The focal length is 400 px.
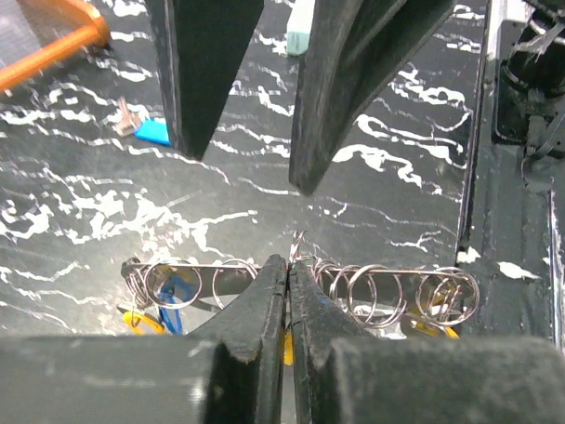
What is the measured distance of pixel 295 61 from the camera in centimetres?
43.0

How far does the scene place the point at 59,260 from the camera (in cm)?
30.1

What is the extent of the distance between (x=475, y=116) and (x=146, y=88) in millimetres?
326

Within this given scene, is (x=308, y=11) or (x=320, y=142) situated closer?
(x=320, y=142)

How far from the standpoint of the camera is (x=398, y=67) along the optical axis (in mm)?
123

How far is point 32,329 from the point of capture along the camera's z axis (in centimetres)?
27.2

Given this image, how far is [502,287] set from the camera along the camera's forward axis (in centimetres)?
28.8

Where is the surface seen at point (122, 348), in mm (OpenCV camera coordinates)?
(-13, 11, 33)

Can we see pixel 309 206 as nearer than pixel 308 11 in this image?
Yes

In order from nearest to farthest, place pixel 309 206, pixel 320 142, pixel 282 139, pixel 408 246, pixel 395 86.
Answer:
pixel 320 142
pixel 408 246
pixel 309 206
pixel 282 139
pixel 395 86

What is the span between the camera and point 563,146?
1.155 feet

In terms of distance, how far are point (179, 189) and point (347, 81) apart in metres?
0.254

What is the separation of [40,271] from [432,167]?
12.73 inches

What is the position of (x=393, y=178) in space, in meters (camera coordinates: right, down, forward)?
(0.095, -0.029, 0.342)

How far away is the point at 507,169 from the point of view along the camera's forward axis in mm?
349

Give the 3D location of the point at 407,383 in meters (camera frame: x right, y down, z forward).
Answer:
(0.010, 0.013, 0.031)

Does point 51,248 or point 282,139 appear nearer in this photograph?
point 51,248

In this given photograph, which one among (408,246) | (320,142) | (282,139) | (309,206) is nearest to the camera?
(320,142)

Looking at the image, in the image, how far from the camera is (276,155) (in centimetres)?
35.6

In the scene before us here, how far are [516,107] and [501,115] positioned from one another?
0.071ft

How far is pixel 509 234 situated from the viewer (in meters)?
0.313

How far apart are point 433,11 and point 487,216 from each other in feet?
0.801

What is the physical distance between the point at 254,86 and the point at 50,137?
196 millimetres
